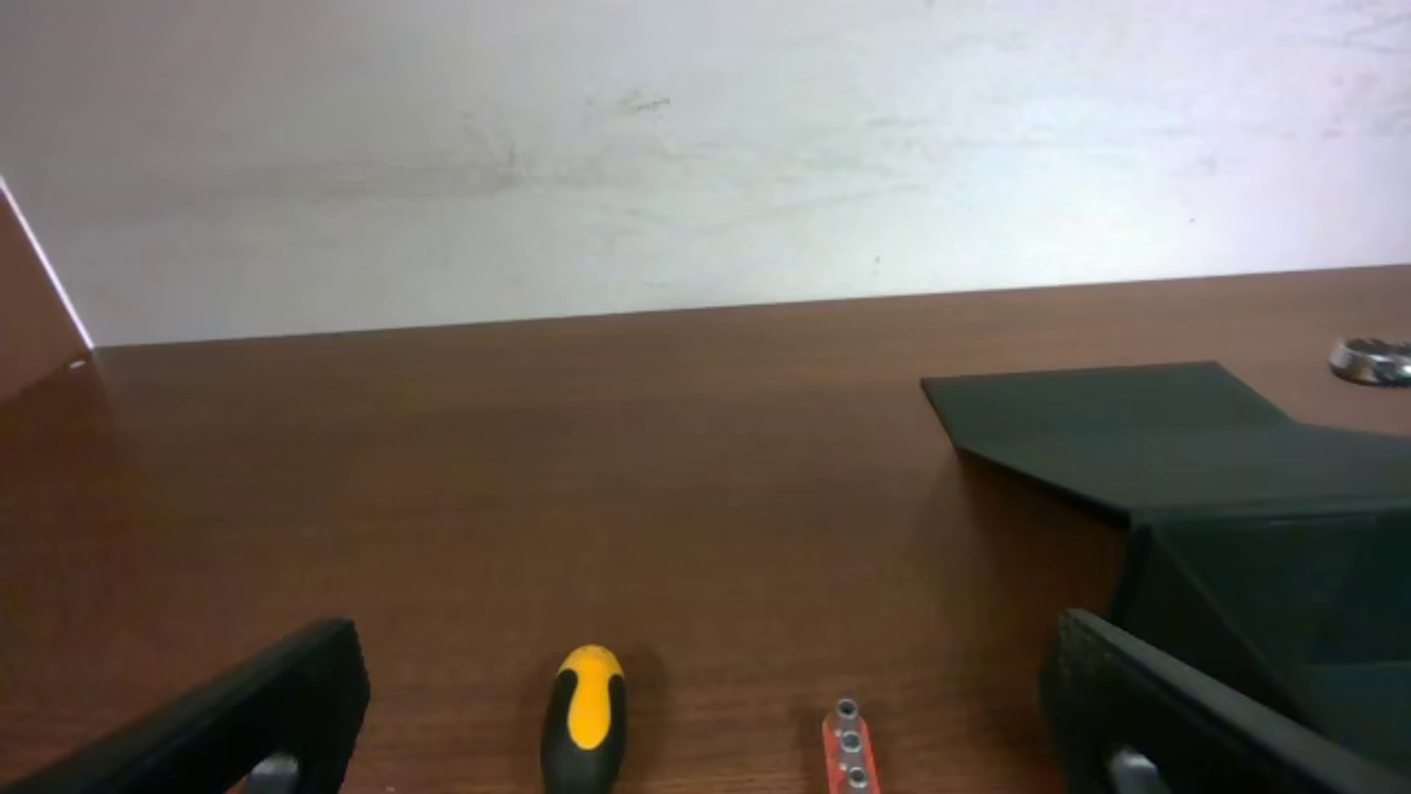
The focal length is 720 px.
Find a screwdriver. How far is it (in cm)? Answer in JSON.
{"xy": [585, 724], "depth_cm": 24.5}
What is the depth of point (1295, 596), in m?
0.25
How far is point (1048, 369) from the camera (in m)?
0.50
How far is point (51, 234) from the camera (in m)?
0.56
